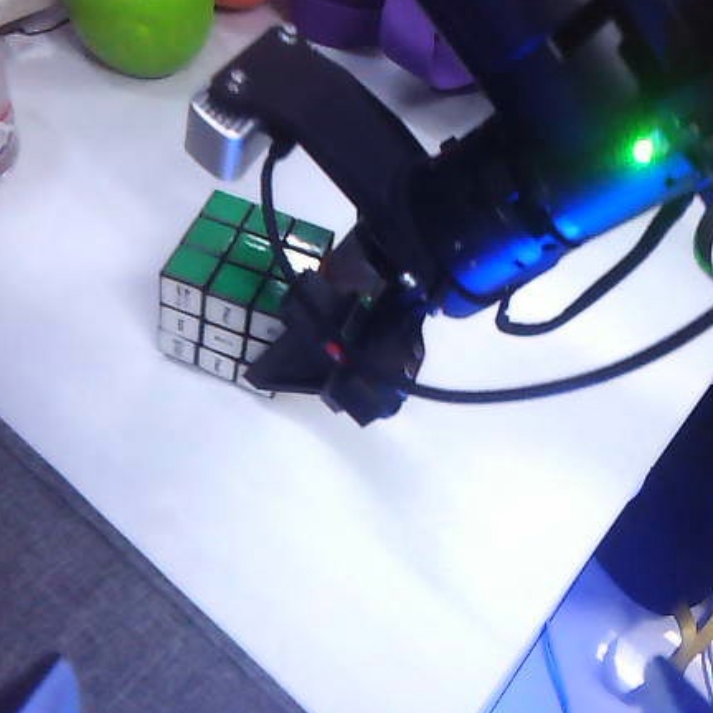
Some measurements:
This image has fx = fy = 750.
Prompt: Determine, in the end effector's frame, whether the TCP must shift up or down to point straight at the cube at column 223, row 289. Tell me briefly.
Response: Go down.

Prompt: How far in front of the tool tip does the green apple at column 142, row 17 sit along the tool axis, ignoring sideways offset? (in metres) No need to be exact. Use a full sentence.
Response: Measured along the approach axis, the fingertips are short of the green apple at column 142, row 17 by 0.37 m.

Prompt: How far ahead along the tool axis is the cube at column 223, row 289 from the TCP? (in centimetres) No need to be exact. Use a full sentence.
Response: Ignoring sideways offset, the cube at column 223, row 289 is ahead of the fingertips along the gripper's axis by 22 cm.

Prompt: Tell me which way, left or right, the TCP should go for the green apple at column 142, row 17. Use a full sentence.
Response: The green apple at column 142, row 17 is positioned to the gripper's left.

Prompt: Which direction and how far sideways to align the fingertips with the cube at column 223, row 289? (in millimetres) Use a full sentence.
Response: The arm's lateral step to align the jaws with the cube at column 223, row 289 is 75 mm left.

